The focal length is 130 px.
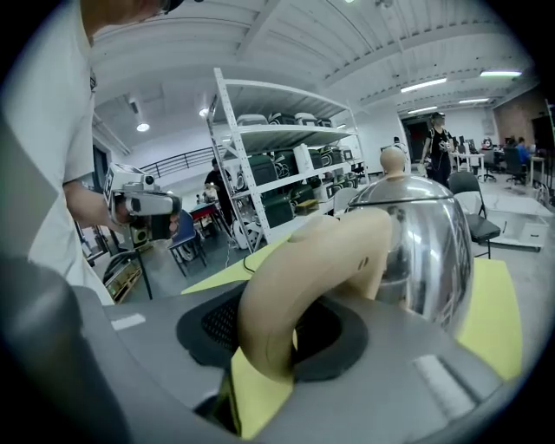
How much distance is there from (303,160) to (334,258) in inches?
45.95

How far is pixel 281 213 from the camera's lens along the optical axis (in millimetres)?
1124

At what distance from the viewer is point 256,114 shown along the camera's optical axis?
3.365ft

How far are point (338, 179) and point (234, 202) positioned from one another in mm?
1315

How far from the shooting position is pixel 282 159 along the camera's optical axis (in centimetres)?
112.7

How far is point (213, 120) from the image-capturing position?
3.604 feet

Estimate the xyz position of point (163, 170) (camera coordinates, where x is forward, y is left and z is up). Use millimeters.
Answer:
(5056, 5390, 2309)

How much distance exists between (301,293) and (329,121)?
2049 millimetres

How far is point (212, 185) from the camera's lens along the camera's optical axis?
2436 mm

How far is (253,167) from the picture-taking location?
0.983m

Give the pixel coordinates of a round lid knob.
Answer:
[395, 159]

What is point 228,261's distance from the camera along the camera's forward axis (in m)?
1.604

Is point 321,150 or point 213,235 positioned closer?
point 321,150

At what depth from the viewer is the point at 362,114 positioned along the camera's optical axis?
357.1 centimetres

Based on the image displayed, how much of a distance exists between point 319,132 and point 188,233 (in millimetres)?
2116

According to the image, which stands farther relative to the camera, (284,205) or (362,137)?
(362,137)

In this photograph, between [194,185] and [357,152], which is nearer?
[357,152]

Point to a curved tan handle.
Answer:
[298,282]

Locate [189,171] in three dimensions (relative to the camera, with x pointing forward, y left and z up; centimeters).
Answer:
(579.8, 431.7, 237.0)
